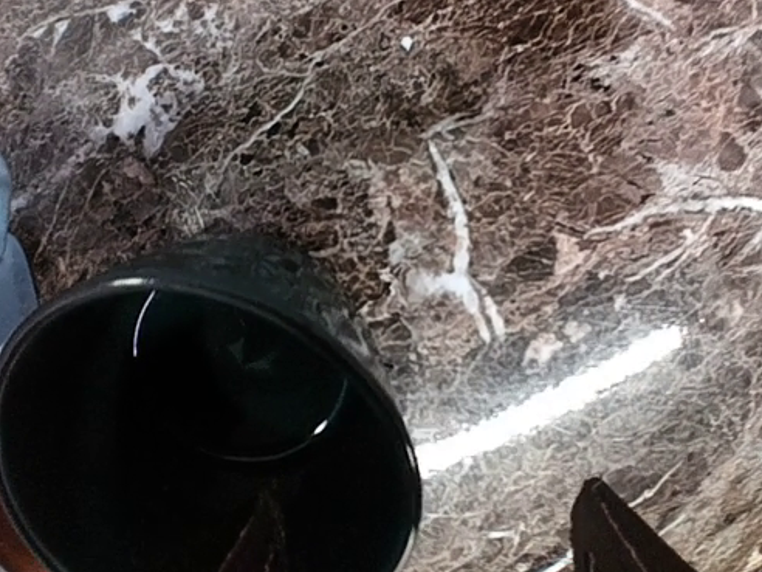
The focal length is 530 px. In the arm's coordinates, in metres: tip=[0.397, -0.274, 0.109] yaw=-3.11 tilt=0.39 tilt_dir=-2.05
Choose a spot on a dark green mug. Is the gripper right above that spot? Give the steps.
Dark green mug: pixel (199, 436)
Spot straight below the gripper: (430, 510)
Offset right in the image ≈ -0.063 m
Offset up in the image ≈ -0.020 m (measured in the arm's xy plane; from this camera angle, the point appears above the landing spot)
Image right, in the arm's axes = (cos(yaw), sin(yaw)) = (cos(-3.11), sin(-3.11)) = (-1.000, -0.032)
Image up, in the arm's axes = (-sin(yaw), cos(yaw)) = (0.032, -1.000)
Move = offset right · image right + offset up · image up = -0.063 · (-1.000, -0.032) + (-0.020) · (0.032, -1.000) = (0.062, 0.022) m
New position = tip + move = (0.397, -0.274) + (0.062, 0.022) = (0.459, -0.252) m
Distance to move = √(0.062² + 0.022²) = 0.066 m
Lined up (within 0.02 m)? 0.066 ≥ 0.02, so no
